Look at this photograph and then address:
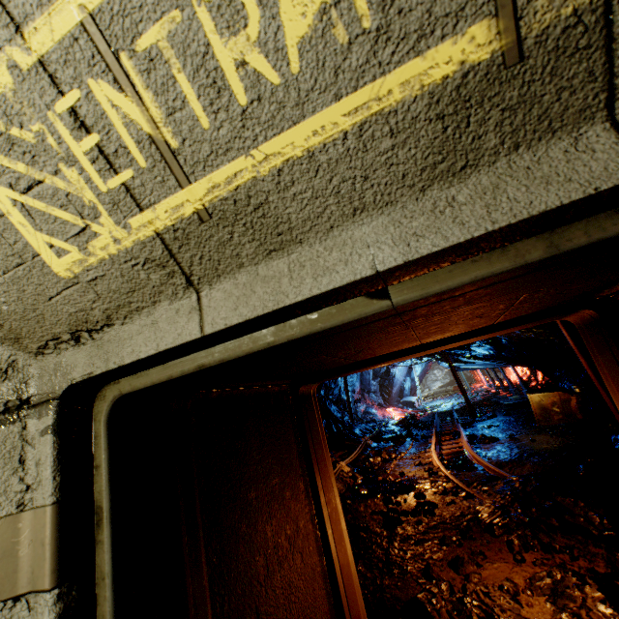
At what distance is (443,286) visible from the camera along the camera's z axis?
65 cm

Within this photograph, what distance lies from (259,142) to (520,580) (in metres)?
4.52

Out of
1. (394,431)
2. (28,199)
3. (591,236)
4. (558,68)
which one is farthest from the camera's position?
(394,431)

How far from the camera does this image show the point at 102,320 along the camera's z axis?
2.78ft

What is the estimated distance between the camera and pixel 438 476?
6.80 meters

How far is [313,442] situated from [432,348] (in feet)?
3.53

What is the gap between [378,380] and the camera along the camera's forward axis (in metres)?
23.8

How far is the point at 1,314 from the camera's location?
887mm

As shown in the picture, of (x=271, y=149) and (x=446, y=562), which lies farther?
(x=446, y=562)

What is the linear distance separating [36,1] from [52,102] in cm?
15

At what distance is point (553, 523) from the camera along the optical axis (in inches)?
152

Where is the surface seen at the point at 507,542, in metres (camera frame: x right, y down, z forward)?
(2.32, 2.73, 3.63)

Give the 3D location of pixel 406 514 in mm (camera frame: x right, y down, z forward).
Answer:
(1610, 3387, 5125)

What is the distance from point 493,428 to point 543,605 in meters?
8.65

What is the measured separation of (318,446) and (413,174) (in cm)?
215

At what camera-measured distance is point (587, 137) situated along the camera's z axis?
0.51 m

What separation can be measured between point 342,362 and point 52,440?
1428 millimetres

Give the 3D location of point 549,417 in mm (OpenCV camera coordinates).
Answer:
(6965, 3125, 8969)

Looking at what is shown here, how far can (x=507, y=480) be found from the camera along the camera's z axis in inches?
213

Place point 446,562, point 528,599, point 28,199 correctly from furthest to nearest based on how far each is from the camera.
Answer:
point 446,562 > point 528,599 > point 28,199

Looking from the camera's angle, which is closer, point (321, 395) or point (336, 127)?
point (336, 127)

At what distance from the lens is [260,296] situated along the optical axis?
0.69 metres
